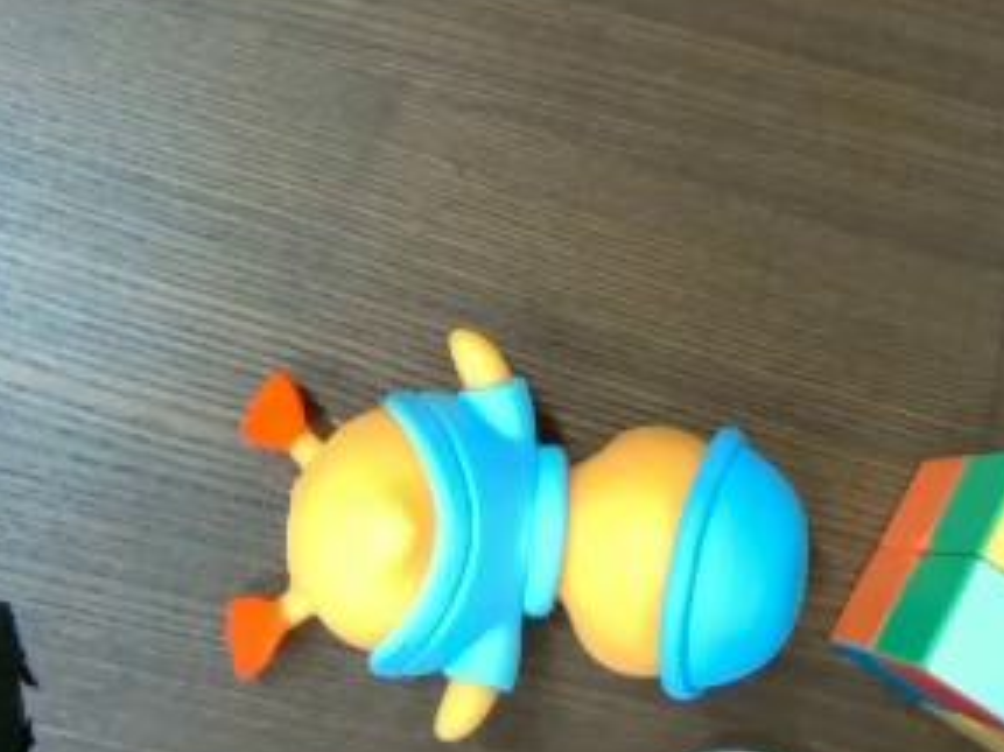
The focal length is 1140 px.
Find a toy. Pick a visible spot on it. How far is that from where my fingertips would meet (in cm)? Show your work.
Where the fingertips would meet: at (560, 655), depth: about 9.5 cm
Toy: at (456, 529), depth: about 21.1 cm
Ahead = object depth - fingertip depth = 21.1 - 9.5 = 11.6 cm
Right of the fingertips: about -2.0 cm
Down from the fingertips: about 1.8 cm
Total distance = sqrt(ahead^2 + right^2 + down^2) = sqrt(11.6^2 + (-2.0)^2 + 1.8^2) = 11.9 cm
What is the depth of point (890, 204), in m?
0.291
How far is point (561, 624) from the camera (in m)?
0.255
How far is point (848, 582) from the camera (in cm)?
26.6
